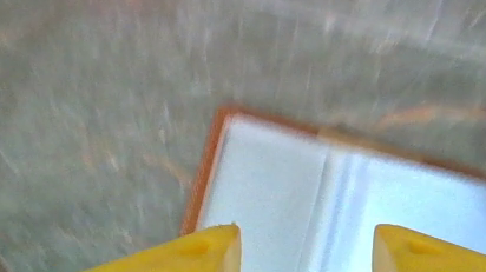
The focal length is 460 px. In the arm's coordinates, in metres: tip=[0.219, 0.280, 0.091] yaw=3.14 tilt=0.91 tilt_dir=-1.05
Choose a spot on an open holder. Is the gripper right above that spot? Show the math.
Open holder: at (444, 220)
Where the gripper would land: (433, 233)
Gap right in the picture ~ 0.005 m
Gap up in the picture ~ 0.004 m
Picture right, in the arm's axes = (cos(yaw), sin(yaw)) = (cos(3.14), sin(3.14)) = (-1.000, 0.002)
Picture up, in the arm's axes = (-sin(yaw), cos(yaw)) = (-0.002, -1.000)
Move = gap right * picture right + gap up * picture up = 0.005 * (-1.000, 0.002) + 0.004 * (-0.002, -1.000) = (-0.005, -0.004) m
Target = tip + move = (0.219, 0.280) + (-0.005, -0.004) = (0.214, 0.276) m
Distance to move = sqrt((-0.005)**2 + (-0.004)**2) = 0.006 m
Lined up (within 0.02 m)? 0.006 < 0.02, so yes
